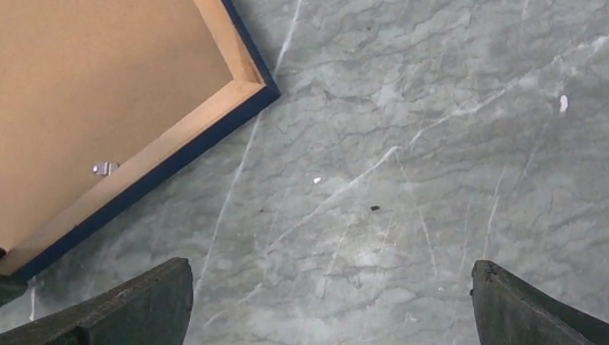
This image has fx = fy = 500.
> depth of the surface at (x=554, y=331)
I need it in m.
Looks like 0.084 m.
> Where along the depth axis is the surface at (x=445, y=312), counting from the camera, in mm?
It's roughly 233 mm from the lens.
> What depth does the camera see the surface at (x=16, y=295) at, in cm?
It's roughly 34.5 cm from the lens.
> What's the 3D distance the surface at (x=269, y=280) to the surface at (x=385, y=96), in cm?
About 11.8 cm, straight-line.
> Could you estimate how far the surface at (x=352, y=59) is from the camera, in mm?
I'd say 276 mm.
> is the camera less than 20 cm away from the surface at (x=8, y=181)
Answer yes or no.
no
